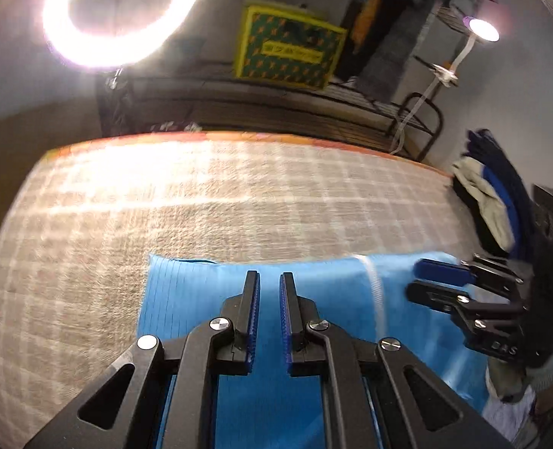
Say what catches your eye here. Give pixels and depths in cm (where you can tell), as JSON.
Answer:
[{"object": "yellow-green box", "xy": [287, 48], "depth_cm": 60.2}, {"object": "checked beige rug", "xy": [229, 207], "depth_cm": 24.0}, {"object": "bright blue pinstriped garment", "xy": [200, 283], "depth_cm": 15.0}, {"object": "lamp", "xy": [482, 29]}]

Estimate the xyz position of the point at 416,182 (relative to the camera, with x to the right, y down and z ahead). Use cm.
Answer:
(26.6, -7.8, 38.2)

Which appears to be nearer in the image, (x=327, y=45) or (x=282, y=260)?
(x=282, y=260)

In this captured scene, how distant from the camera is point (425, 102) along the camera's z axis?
96.6cm

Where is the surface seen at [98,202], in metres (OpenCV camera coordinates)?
(-0.199, -0.024, 0.206)

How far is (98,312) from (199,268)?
0.106 meters

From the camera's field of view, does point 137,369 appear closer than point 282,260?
Yes

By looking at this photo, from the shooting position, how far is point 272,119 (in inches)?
38.40

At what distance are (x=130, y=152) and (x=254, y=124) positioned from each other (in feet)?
2.398

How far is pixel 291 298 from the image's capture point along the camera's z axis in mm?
94

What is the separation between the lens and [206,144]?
29.4 centimetres

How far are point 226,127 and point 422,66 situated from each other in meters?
1.165

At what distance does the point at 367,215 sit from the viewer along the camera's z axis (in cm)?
28.4

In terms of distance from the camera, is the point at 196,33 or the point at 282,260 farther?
the point at 196,33

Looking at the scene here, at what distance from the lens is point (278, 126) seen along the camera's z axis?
95.1 centimetres

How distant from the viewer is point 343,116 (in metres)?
1.163

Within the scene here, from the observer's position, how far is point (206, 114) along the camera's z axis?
0.877 m

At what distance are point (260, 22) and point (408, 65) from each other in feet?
1.600
